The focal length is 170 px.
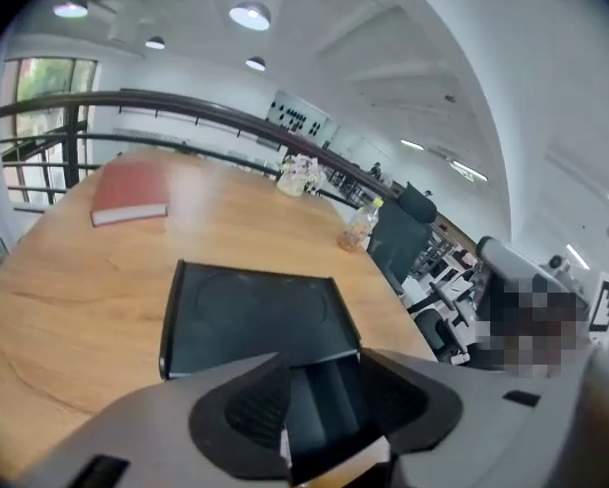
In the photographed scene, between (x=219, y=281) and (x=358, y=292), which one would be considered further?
(x=358, y=292)

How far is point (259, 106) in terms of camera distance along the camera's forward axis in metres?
5.04

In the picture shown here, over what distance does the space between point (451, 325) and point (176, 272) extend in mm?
1264

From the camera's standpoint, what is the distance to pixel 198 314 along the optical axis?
16.6 centimetres

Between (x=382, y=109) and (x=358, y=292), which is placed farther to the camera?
(x=382, y=109)

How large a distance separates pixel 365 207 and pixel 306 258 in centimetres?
27.5

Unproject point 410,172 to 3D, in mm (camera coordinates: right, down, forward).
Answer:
(3721, -2669, 5352)

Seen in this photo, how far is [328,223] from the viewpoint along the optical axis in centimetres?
73.4

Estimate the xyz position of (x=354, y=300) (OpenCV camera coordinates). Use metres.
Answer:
(0.131, 0.146, 0.423)

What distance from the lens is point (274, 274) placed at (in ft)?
0.85

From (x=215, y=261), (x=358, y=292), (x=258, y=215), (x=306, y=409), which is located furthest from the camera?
(x=258, y=215)

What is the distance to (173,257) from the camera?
0.28 m

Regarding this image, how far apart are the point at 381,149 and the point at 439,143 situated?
2.12 meters

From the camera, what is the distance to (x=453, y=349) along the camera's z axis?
2.317ft

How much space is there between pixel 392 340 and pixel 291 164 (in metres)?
0.73

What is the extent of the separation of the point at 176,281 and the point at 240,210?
35.8cm

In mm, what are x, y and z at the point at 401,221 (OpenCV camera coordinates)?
(625, -159, 1020)

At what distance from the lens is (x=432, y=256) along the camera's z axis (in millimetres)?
2444

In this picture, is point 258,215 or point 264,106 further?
point 264,106

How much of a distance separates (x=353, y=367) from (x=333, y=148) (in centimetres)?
767.5

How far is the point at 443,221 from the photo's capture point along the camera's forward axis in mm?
4710

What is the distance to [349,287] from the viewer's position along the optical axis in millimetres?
452

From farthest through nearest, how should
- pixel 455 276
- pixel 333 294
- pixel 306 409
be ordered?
pixel 455 276, pixel 333 294, pixel 306 409
